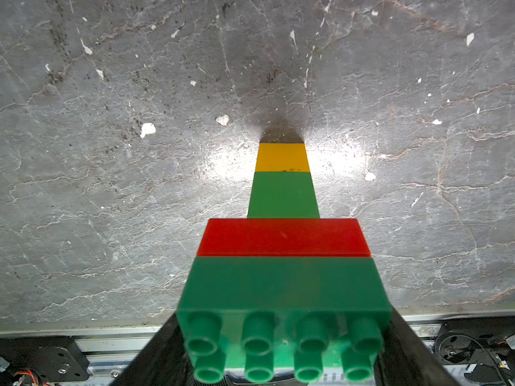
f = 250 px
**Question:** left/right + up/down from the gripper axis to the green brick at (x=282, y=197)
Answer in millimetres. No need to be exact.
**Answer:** left by 1 mm and up by 23 mm

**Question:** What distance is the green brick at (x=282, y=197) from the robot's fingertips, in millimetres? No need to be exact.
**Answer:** 49 mm

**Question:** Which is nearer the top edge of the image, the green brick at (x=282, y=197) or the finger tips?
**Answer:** the green brick at (x=282, y=197)

